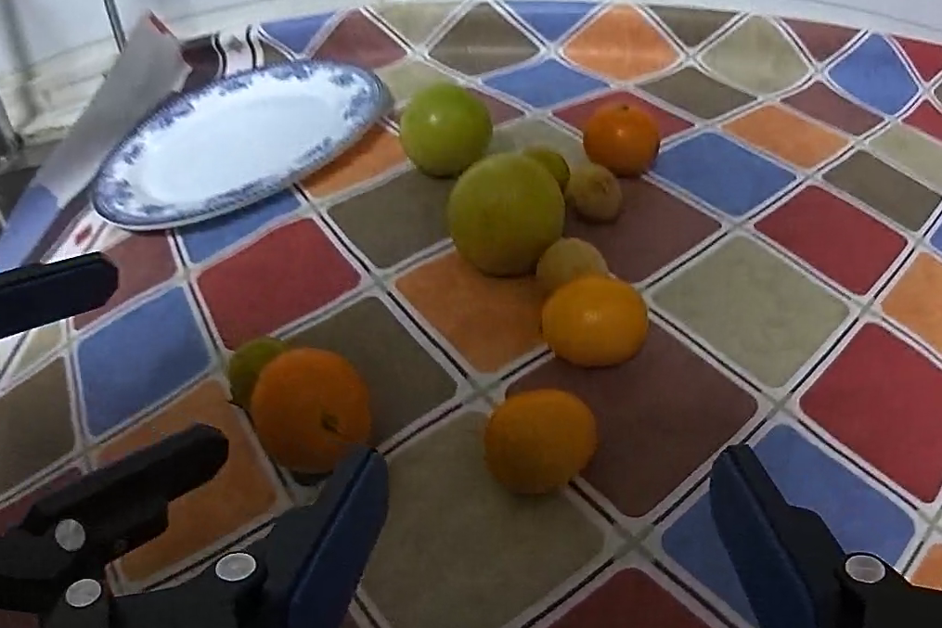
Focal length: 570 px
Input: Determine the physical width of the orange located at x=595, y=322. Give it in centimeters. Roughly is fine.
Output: 4 cm.
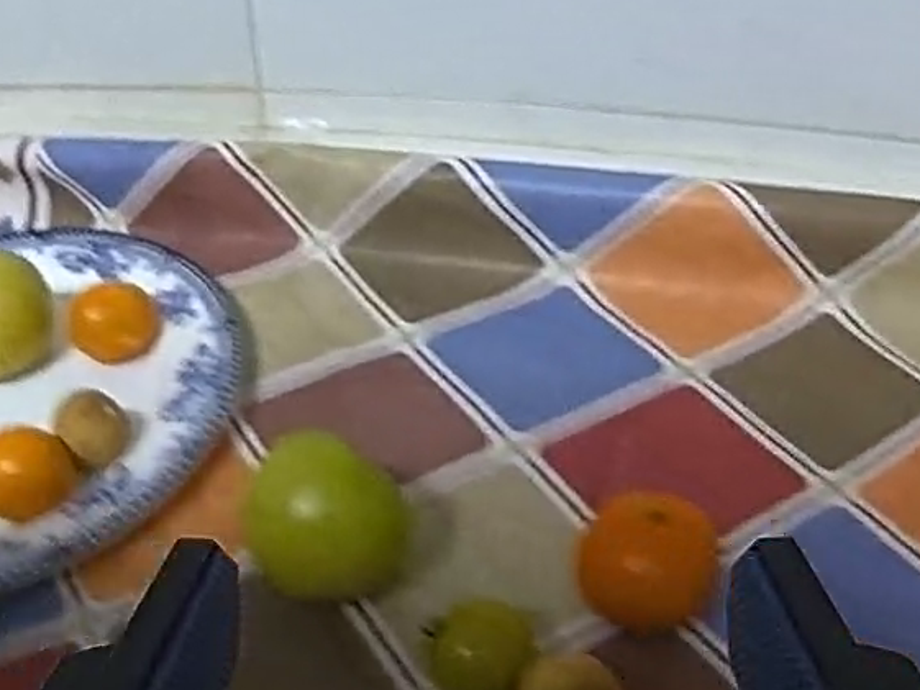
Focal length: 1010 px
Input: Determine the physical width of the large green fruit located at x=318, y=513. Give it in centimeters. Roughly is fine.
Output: 5 cm.
